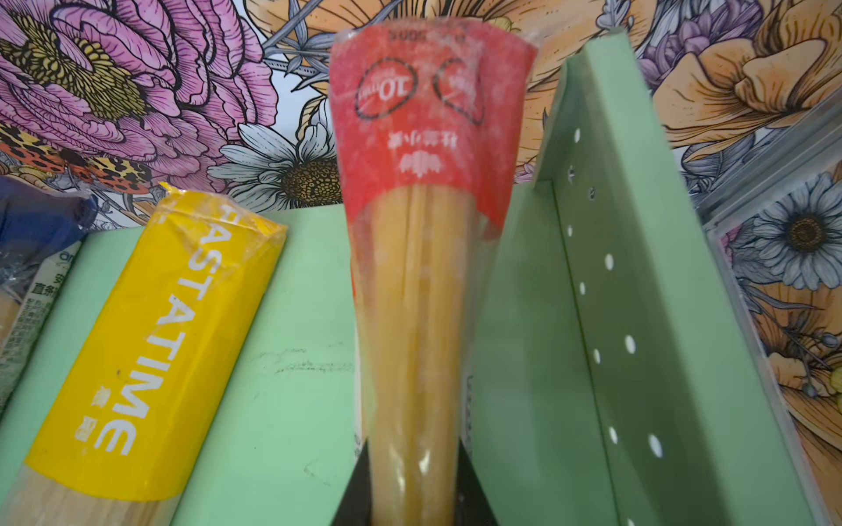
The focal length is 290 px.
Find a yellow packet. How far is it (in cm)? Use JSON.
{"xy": [124, 430], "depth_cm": 14.5}
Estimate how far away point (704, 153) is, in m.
0.358
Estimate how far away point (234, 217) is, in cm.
19.0
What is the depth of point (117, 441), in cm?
14.3
